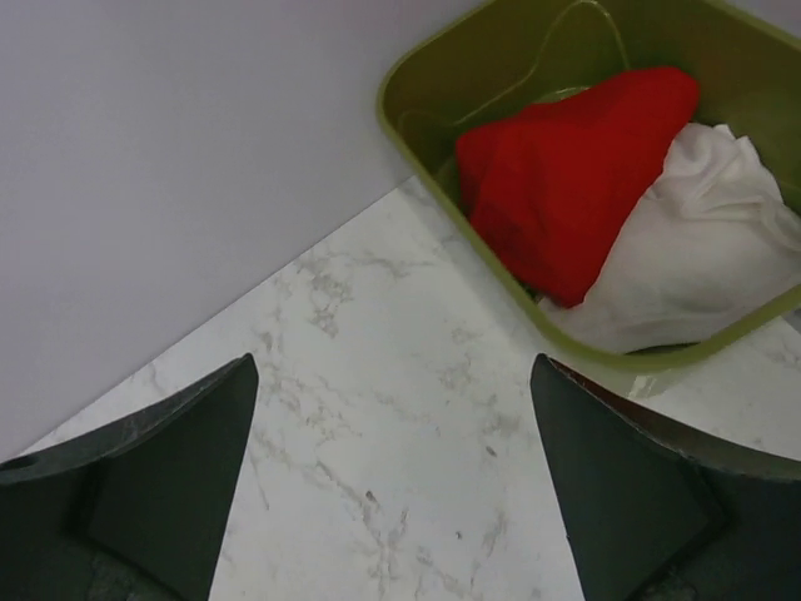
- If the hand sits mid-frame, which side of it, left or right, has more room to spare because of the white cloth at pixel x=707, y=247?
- Left.
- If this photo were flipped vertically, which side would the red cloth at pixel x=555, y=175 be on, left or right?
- Right.
